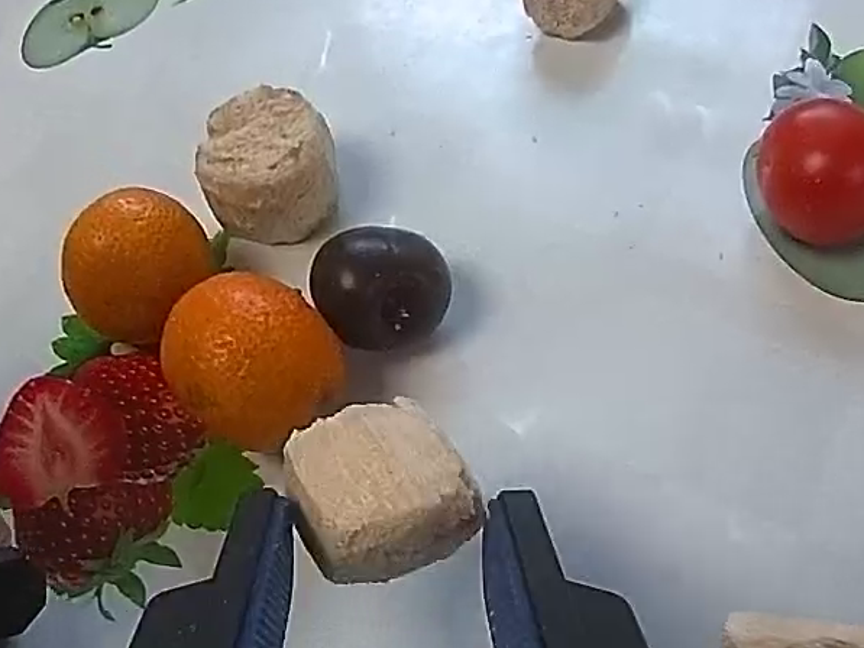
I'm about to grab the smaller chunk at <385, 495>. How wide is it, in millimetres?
roughly 23 mm
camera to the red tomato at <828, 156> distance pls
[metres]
roughly 0.163 m
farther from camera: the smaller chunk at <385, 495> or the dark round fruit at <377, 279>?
the dark round fruit
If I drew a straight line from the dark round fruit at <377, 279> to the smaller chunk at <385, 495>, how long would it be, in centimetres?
roughly 6.3 cm
